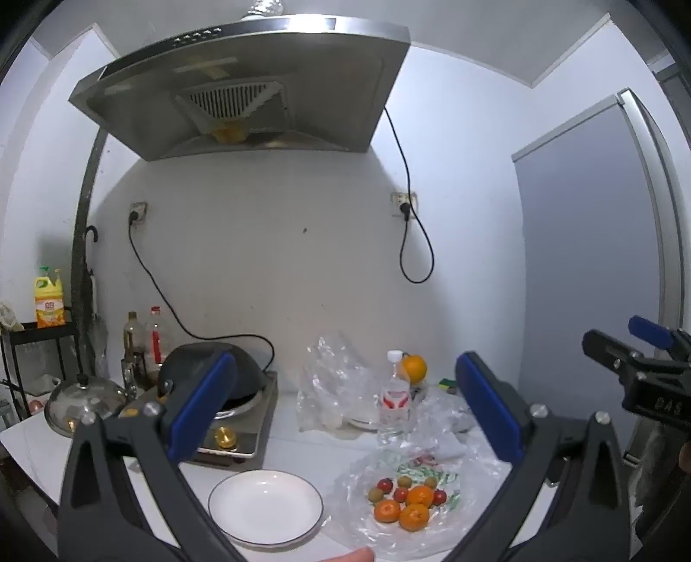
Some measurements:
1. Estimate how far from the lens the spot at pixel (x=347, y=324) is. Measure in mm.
833 millimetres
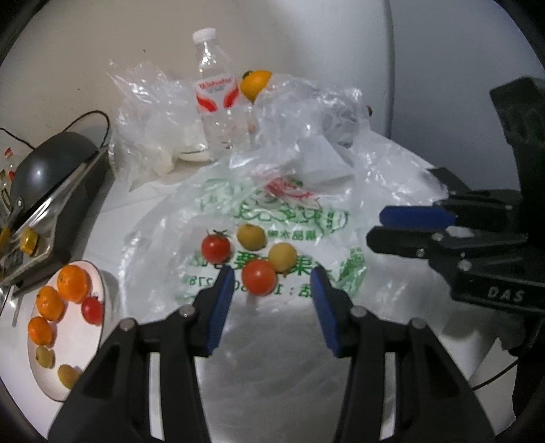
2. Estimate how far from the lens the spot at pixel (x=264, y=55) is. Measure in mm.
455 millimetres
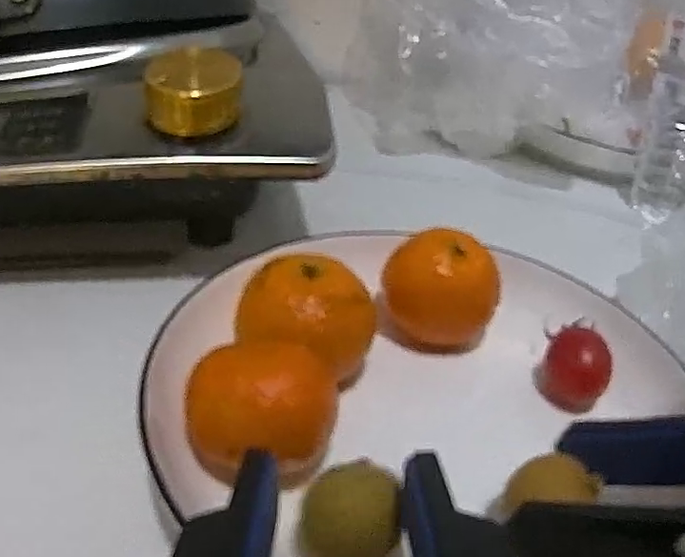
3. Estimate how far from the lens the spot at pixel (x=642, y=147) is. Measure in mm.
384 millimetres
